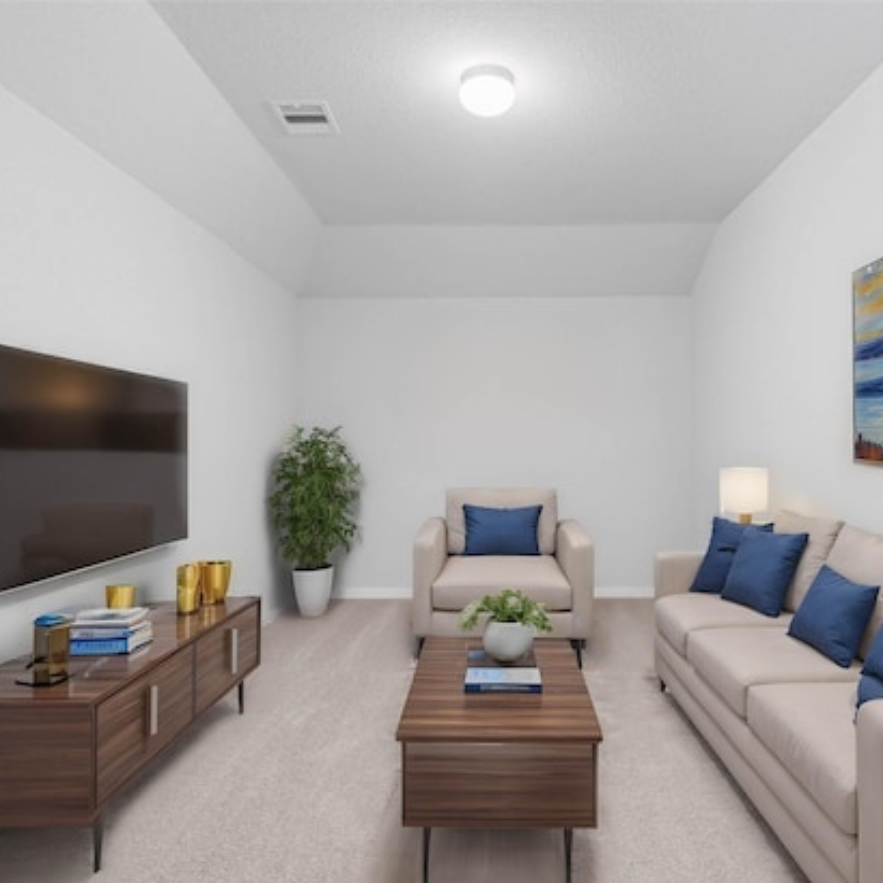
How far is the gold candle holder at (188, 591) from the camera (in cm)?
319.3
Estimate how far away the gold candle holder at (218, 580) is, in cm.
338.7
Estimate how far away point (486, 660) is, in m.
2.71
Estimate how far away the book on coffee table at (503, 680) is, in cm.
237.1
